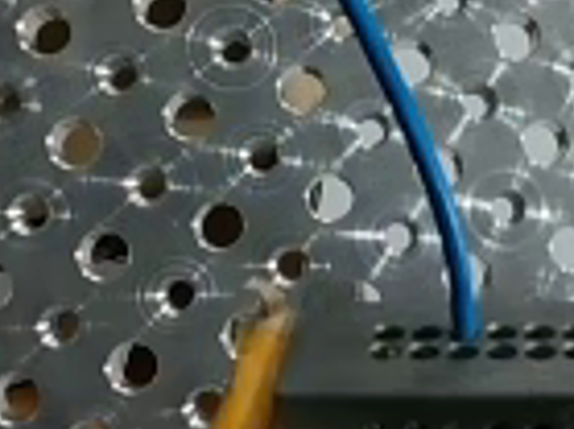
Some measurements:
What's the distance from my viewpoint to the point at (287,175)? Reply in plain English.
From the viewpoint of this photo, the point at (287,175) is 0.222 m away.
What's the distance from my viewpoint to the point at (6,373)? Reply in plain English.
From the viewpoint of this photo, the point at (6,373) is 0.223 m away.
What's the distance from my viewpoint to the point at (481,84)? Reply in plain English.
From the viewpoint of this photo, the point at (481,84) is 0.222 m away.
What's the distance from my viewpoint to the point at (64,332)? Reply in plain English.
From the viewpoint of this photo, the point at (64,332) is 0.224 m away.
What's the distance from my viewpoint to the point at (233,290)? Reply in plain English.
From the viewpoint of this photo, the point at (233,290) is 0.222 m away.
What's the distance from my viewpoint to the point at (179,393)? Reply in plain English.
From the viewpoint of this photo, the point at (179,393) is 0.222 m away.
